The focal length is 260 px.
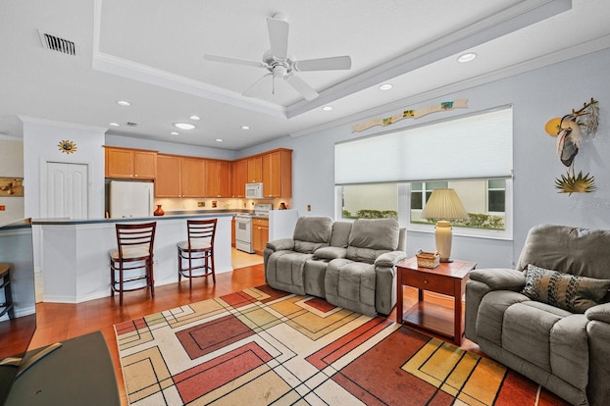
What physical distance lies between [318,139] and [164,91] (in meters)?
2.75

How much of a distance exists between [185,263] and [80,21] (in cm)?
323

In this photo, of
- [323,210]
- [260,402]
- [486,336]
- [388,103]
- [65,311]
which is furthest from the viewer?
[323,210]

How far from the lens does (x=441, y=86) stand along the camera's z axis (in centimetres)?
338

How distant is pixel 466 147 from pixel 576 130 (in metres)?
0.97

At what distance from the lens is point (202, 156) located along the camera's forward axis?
702 centimetres

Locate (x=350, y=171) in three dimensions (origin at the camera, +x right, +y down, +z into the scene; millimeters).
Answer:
(796, -559, 4671)

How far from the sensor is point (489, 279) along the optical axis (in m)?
2.16

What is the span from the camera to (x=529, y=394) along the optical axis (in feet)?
5.71

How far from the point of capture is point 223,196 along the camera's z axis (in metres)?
7.34

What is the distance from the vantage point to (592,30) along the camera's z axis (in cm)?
230

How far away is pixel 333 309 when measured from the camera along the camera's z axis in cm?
303

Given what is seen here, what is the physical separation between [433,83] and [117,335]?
4.37 m

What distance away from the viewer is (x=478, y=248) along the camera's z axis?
10.5 ft

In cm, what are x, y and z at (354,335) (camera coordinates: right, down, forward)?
(46, 124, 247)

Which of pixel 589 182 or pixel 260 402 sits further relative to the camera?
pixel 589 182

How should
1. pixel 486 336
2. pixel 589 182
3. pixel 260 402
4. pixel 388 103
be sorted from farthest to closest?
pixel 388 103
pixel 589 182
pixel 486 336
pixel 260 402

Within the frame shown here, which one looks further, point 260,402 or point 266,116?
point 266,116

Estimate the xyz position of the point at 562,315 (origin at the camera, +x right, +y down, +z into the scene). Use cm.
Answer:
(175, 77, 182)

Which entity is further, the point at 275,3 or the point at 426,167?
the point at 426,167

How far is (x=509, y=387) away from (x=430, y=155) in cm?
267

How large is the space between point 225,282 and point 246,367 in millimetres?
2119

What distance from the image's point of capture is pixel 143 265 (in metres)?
3.70
